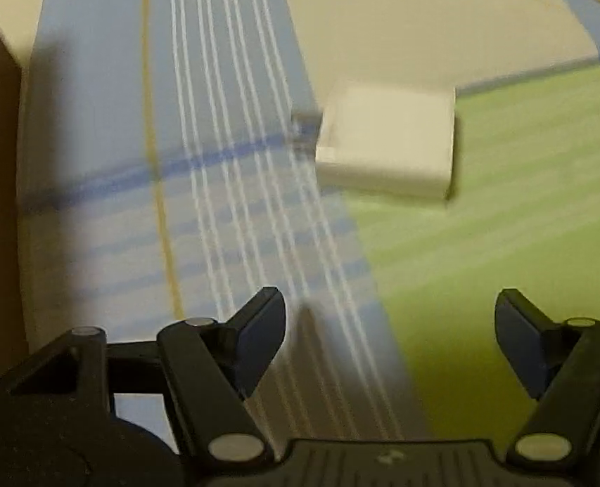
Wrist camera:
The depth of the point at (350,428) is 0.179 m.
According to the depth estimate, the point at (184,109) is 0.231 m from the camera.
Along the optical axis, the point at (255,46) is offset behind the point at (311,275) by 0.040 m.
